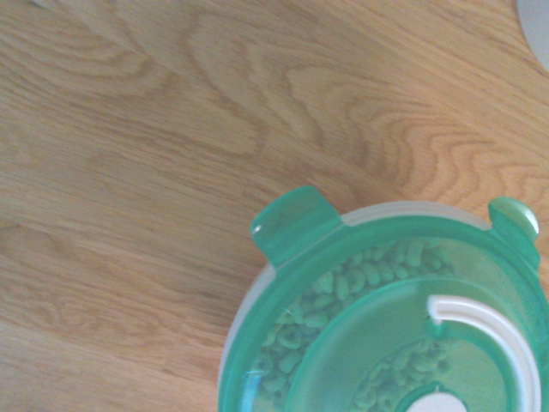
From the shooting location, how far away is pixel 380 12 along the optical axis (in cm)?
28.7

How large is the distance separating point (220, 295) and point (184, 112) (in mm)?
104

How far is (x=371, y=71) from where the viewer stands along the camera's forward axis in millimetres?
291

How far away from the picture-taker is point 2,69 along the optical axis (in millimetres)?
251

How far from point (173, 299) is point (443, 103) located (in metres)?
0.193

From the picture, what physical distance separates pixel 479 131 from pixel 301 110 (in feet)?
0.369

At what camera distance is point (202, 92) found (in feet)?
0.896

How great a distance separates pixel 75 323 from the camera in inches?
11.04

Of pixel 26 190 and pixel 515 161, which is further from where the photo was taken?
pixel 515 161

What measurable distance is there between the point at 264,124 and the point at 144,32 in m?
0.076

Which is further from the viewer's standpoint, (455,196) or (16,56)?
(455,196)

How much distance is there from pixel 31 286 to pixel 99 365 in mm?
57

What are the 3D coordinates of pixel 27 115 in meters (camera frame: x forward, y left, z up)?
(0.257, 0.122, 0.042)

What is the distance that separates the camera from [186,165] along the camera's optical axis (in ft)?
0.913

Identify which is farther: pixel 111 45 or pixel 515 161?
pixel 515 161

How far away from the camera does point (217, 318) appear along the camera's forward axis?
29.7 centimetres

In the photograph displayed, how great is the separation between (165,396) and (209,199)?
0.116m

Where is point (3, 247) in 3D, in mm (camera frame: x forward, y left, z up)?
(266, 138, -23)

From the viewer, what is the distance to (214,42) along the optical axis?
0.270 meters

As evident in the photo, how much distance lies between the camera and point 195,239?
28.6 centimetres

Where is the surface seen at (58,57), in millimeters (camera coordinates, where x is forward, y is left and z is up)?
(256, 106, 70)
